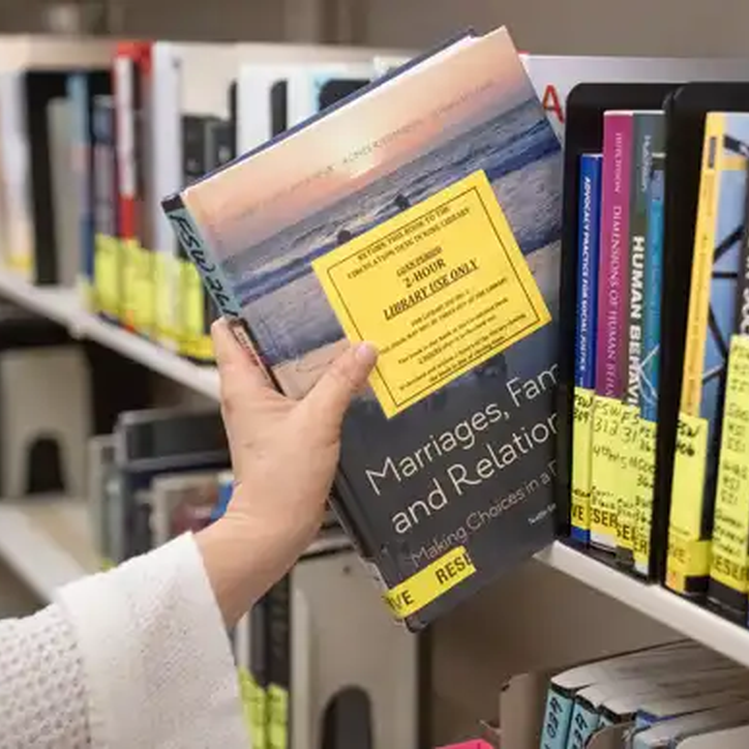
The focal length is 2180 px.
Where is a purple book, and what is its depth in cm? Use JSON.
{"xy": [610, 326], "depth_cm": 117.6}
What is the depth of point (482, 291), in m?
1.219
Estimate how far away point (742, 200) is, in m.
1.071
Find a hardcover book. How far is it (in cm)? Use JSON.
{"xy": [419, 297], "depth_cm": 120.5}
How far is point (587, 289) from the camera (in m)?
1.192
